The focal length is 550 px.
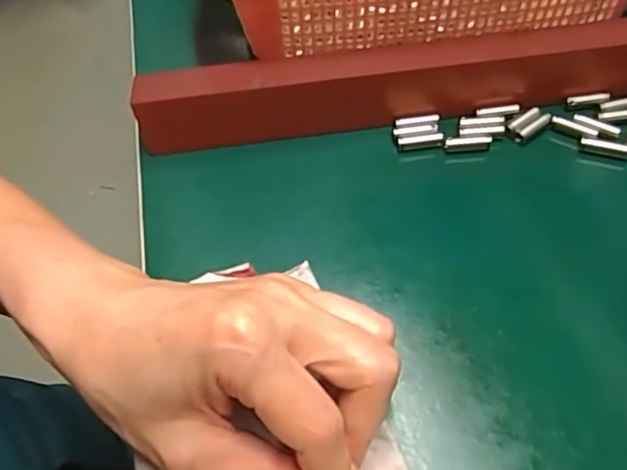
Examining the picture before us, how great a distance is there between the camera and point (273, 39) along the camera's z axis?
32.1cm

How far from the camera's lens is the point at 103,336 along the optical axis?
189 millimetres

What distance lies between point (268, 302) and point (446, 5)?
0.721 feet

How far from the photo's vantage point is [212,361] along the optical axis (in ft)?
0.538

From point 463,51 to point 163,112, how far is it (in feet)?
0.539

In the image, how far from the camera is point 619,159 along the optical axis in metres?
0.287

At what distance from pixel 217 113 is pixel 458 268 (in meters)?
0.350

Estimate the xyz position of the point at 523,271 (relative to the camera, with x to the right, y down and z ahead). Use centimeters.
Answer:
(21.0, 3.5, 54.6)

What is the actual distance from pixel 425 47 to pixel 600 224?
292 mm

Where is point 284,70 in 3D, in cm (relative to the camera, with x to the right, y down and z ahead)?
(-1.5, -8.9, 29.5)

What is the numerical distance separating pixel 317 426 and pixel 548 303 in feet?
1.470

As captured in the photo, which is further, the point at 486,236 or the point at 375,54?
the point at 486,236

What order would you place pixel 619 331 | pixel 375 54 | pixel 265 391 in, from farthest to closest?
pixel 619 331 → pixel 375 54 → pixel 265 391

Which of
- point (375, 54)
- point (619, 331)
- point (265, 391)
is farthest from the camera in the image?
point (619, 331)

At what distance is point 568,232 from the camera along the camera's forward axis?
509 mm

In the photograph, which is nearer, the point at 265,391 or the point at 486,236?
the point at 265,391

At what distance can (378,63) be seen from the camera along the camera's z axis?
28.7 centimetres

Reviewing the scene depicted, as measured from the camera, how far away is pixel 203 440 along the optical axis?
0.589 feet

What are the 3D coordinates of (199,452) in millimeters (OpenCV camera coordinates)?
(-35, 67, 179)

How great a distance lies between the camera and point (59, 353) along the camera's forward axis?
0.648ft

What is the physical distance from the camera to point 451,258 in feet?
1.858

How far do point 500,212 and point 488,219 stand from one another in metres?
0.014
